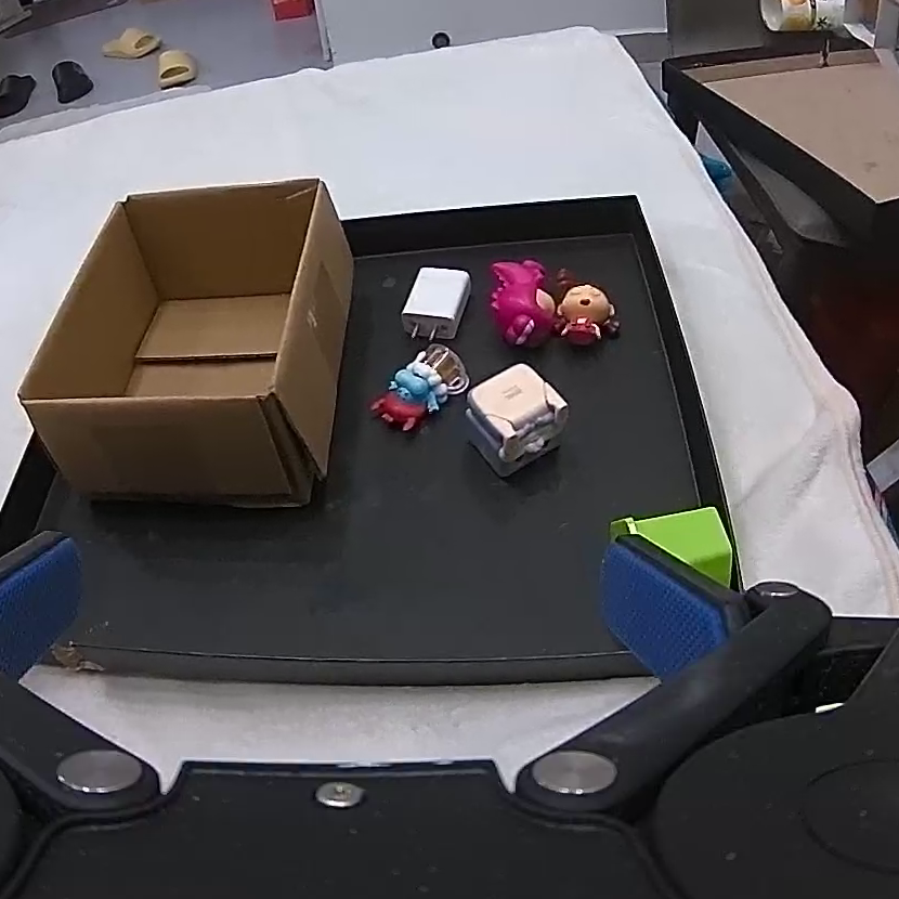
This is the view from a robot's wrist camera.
> Check whether the width of the cardboard box seen at (186, 365) is under 0.08 m. Answer in JSON.
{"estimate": false}
> What's the distance between the green block seen at (692, 536) and the small brown figurine seen at (584, 311) in m? Answer in JSON.
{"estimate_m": 0.189}
> Can you tell how far the cardboard box seen at (186, 365) is from the camera in m? Answer in JSON.
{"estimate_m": 0.561}
> i need the depth for the black tray seen at (421, 570)
Answer in m. Answer in JSON.
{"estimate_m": 0.426}
